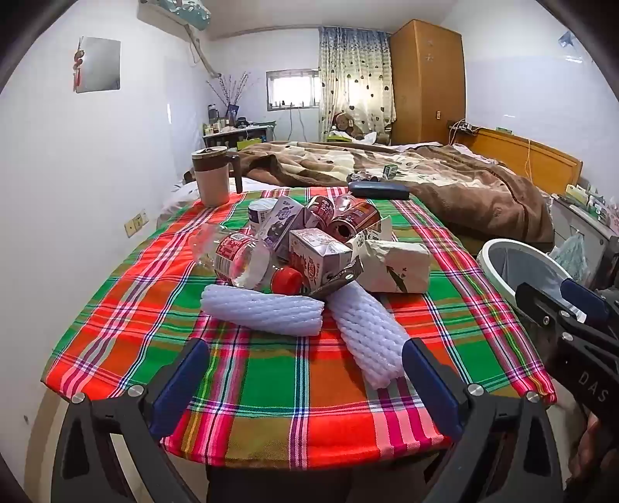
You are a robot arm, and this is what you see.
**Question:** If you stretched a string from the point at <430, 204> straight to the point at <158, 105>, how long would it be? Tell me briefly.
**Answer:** About 1920 mm apart.

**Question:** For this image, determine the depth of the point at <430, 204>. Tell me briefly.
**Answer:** 713 mm, roughly.

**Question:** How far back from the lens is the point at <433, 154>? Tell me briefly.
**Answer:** Approximately 1528 mm.

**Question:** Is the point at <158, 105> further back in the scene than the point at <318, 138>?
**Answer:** No

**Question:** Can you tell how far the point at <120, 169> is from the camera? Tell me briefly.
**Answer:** Roughly 1004 mm from the viewpoint.

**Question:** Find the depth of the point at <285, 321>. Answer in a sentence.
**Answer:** The depth is 191 mm.

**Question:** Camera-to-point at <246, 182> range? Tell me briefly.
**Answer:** 863 mm.

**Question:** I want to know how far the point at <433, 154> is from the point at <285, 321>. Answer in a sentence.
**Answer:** That's roughly 1939 mm.

